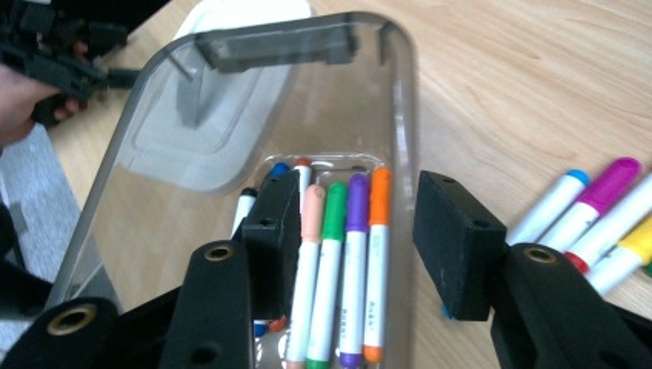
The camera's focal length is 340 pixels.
Q1. quick check: point (348,94) or point (569,39) closer to cam? Use a full sentence.
A1. In the comparison between point (348,94) and point (569,39), the closer to the camera is point (348,94).

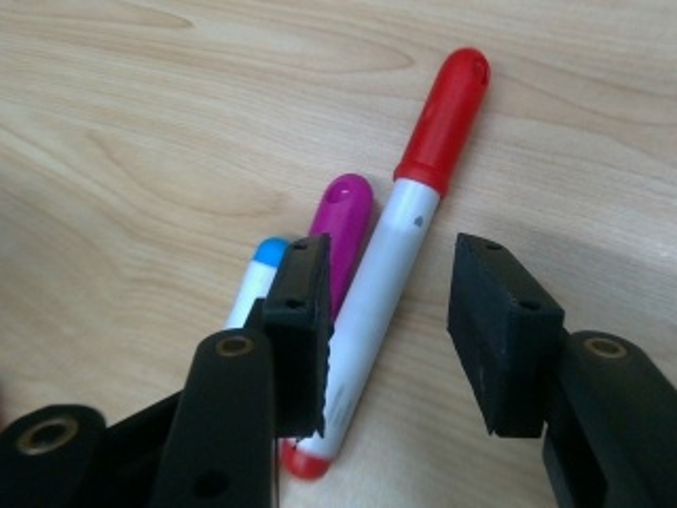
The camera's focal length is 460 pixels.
Q2. quick check: point (335,75) or point (15,60) closer to cam? Use a full sentence.
A2. In the comparison between point (335,75) and point (15,60), the closer to the camera is point (335,75).

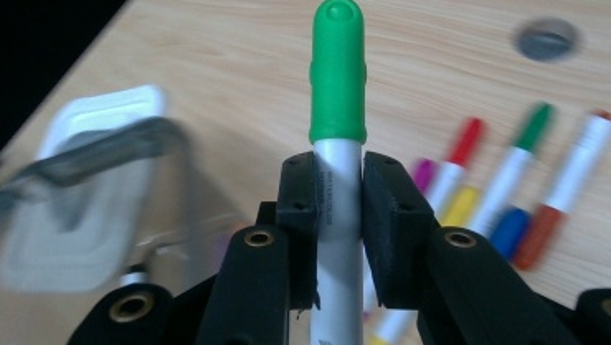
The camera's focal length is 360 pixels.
Q3. quick check: point (449,154) or point (289,109) closer to cam? Use a full sentence.
A3. In the comparison between point (449,154) and point (289,109), the closer to the camera is point (449,154).

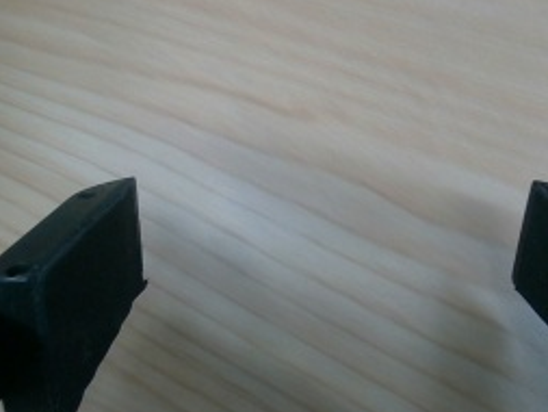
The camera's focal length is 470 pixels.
Q4. quick check: point (96,295) or point (139,1) closer to cam? Use a full sentence.
A4. In the comparison between point (96,295) and point (139,1), the closer to the camera is point (96,295).

